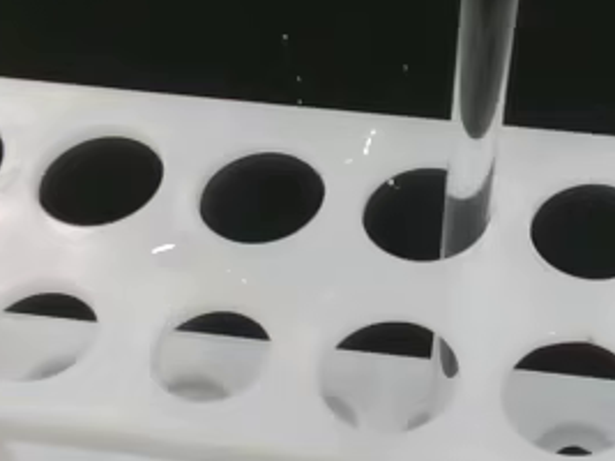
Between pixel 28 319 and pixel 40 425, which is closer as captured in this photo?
pixel 40 425

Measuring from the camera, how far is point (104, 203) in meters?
0.358

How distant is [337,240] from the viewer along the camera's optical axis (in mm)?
233

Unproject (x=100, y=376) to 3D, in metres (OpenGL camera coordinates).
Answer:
(-0.032, -0.023, -0.222)

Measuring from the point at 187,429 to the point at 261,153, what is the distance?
5.6 cm

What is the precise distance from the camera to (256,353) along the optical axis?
32.1 cm

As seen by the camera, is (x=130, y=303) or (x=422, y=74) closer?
(x=130, y=303)

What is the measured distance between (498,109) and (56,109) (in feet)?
0.282

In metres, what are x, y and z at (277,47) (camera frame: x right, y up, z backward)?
(-0.008, 0.050, -0.386)

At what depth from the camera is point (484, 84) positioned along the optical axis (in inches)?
8.11

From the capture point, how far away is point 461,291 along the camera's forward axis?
0.224 meters

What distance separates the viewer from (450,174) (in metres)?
0.227

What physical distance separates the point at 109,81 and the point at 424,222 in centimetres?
10.5

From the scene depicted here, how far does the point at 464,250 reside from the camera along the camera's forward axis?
0.762ft

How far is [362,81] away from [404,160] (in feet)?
0.446

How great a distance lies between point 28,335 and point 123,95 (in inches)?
3.65

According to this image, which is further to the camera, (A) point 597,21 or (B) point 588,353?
(A) point 597,21

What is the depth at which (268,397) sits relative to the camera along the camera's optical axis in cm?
21.6

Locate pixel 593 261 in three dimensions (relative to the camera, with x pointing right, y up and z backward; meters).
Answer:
(0.068, -0.007, -0.333)

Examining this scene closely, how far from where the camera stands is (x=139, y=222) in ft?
0.790

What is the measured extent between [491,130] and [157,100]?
0.069 m

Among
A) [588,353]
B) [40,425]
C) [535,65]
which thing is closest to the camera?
[40,425]

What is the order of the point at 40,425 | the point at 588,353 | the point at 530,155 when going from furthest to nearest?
1. the point at 588,353
2. the point at 530,155
3. the point at 40,425
